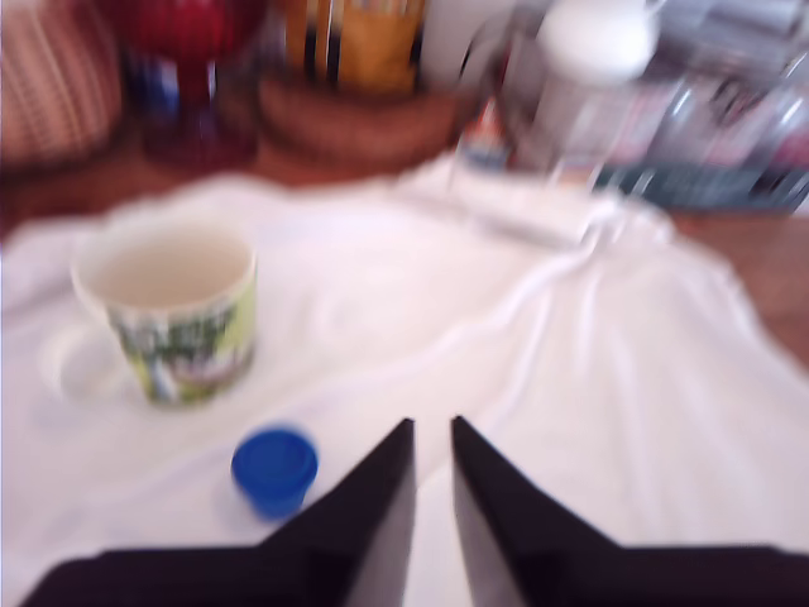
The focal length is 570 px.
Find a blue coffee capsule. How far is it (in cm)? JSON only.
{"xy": [273, 471], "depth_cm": 25.2}
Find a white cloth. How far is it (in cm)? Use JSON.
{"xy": [569, 378], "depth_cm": 36.0}
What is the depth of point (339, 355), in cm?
34.9
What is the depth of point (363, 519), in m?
0.087
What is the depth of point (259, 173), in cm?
48.6
